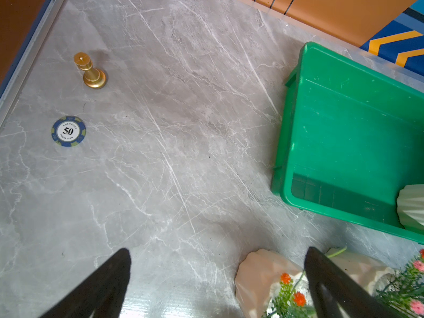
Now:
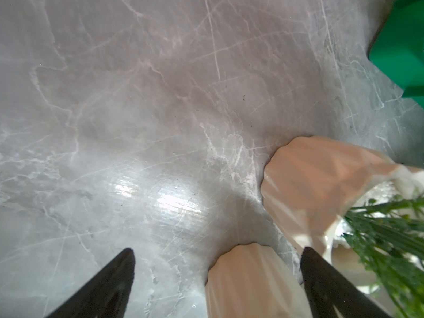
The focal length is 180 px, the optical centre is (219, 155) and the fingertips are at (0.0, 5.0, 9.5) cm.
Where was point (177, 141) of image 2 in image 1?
[175, 278]
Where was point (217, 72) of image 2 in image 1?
[193, 230]
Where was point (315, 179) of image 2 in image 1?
[254, 287]
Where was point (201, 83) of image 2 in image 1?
[185, 238]
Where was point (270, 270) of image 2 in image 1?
out of view
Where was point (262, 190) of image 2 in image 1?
[236, 297]
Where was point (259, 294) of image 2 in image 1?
out of view
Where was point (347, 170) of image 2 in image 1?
[266, 279]
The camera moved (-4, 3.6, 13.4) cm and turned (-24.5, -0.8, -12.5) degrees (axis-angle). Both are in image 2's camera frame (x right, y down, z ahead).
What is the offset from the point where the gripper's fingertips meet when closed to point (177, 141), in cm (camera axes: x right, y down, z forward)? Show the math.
In image 1: (175, 278)
Lens distortion: small, but non-square pixels can throw off triangulation
Estimated depth ≈ 15.0 cm
Right of the camera = (x - centre x) * depth / focal length = (177 - 219) * 15.0 / 180 = -3.5 cm
Down from the camera = (y - centre y) * depth / focal length = (141 - 155) * 15.0 / 180 = -1.2 cm
Offset = (right, down, depth) - fingertips = (-3.5, -1.2, 15.0) - (0.0, 5.0, 9.5) = (-3.5, -6.2, 5.5) cm
Would the fingertips close on that exact spot? no
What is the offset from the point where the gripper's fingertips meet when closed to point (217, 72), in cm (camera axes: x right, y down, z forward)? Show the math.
In image 1: (193, 230)
Lens distortion: small, but non-square pixels can throw off triangulation
Estimated depth ≈ 14.3 cm
Right of the camera ≈ -0.2 cm
Down from the camera ≈ -6.2 cm
Offset = (right, down, depth) - fingertips = (-0.2, -6.2, 14.3) - (0.0, 5.0, 9.5) = (-0.2, -11.2, 4.8) cm
Would the fingertips close on that exact spot? no
